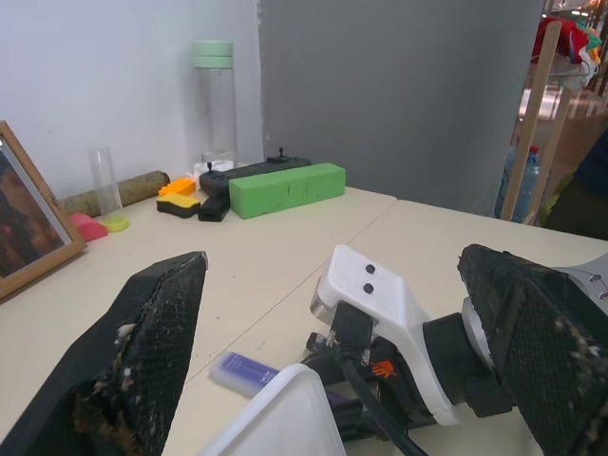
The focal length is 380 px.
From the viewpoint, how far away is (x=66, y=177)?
60.5 centimetres

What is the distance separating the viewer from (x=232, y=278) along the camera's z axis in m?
0.439

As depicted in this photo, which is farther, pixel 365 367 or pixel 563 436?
pixel 365 367

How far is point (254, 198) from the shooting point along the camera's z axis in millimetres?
600

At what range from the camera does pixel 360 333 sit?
174 millimetres

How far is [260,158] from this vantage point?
1.011 metres

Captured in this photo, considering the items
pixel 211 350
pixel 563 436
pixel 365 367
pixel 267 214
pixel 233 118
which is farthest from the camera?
pixel 233 118

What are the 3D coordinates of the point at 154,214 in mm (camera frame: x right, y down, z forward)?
(-247, -26, 628)

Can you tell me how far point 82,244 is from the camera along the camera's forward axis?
1.640ft

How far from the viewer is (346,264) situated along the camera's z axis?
0.204 m

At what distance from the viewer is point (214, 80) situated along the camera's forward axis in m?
0.713

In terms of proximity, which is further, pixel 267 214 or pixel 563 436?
pixel 267 214

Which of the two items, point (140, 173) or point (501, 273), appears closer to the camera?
point (501, 273)

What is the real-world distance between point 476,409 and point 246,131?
845 mm

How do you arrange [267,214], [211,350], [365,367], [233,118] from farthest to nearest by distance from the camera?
1. [233,118]
2. [267,214]
3. [211,350]
4. [365,367]

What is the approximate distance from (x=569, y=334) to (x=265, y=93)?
37.34 inches

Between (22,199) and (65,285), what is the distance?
122 mm

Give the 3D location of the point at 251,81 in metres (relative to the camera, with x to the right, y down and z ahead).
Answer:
(-0.123, -0.355, 0.899)

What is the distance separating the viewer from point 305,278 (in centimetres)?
43.6

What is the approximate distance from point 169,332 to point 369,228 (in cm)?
50.8

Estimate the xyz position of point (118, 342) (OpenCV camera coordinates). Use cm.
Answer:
(-3.0, 1.8, 6.1)

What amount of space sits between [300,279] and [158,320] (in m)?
0.370
